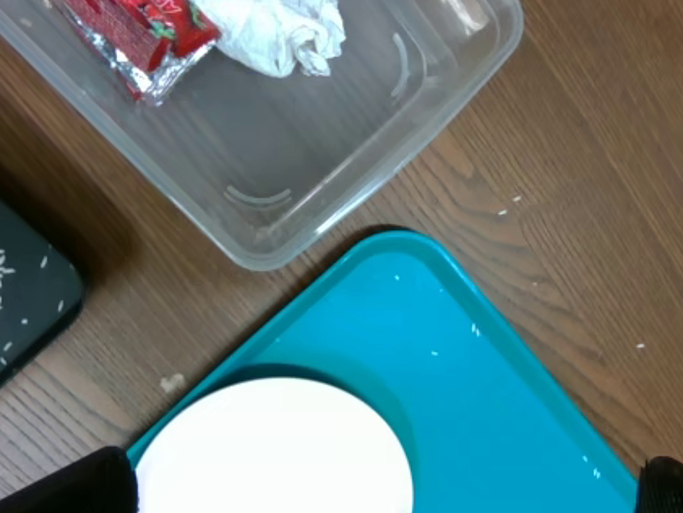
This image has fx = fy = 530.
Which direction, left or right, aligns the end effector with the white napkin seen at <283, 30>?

left

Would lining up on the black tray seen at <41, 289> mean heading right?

No

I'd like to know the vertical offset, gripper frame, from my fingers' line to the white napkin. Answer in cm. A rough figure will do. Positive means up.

+7

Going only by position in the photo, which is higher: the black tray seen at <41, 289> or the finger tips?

The black tray seen at <41, 289>

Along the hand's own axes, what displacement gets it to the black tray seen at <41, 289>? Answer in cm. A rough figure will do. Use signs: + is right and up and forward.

(-20, -6, +20)

